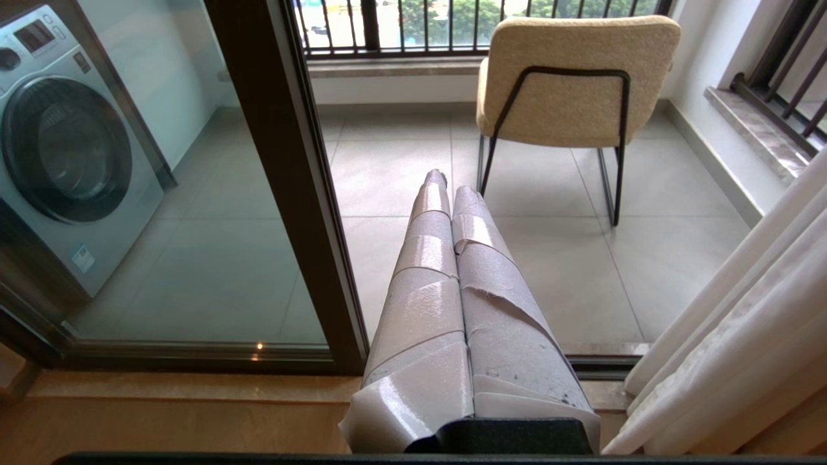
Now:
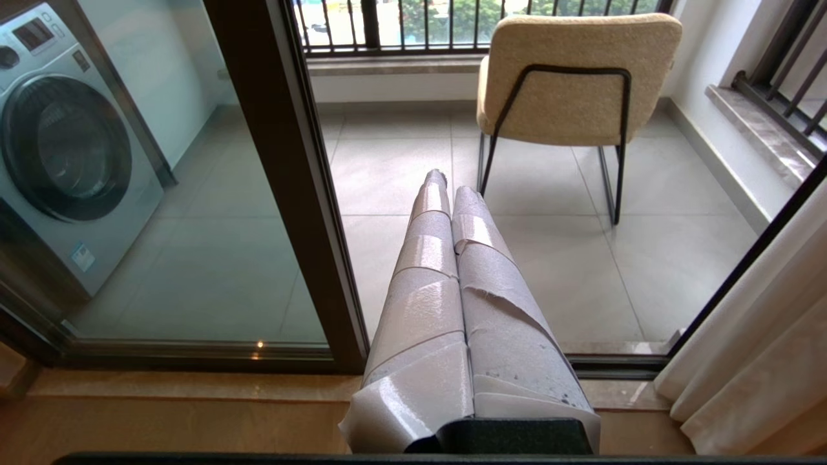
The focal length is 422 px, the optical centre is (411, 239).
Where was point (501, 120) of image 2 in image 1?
[501, 122]
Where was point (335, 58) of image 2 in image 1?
[335, 60]
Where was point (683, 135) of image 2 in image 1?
[682, 137]
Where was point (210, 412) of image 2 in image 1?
[210, 413]
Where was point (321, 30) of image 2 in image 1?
[321, 32]
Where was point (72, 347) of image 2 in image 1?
[72, 348]
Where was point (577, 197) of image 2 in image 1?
[577, 198]
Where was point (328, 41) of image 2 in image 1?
[328, 43]
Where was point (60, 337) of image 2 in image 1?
[60, 338]
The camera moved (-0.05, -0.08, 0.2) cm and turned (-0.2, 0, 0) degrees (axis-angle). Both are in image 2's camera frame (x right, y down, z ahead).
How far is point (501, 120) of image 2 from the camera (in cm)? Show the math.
Match in image 1: (501, 122)
Lens distortion: small
With the camera's turn undone = (501, 122) rotated by (0.2, 0, 0) degrees = (501, 120)
Disparity in x = 501 − 501 = 0 px, too small to triangulate
Depth by eye ≈ 132.7 cm
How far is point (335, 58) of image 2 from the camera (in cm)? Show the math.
Match in image 1: (335, 60)
Lens distortion: small
With the camera's turn undone = (335, 60) rotated by (0.2, 0, 0) degrees = (335, 58)
Disparity in x = 335 − 335 = 0 px, too small to triangulate
Depth by eye ≈ 205.3 cm
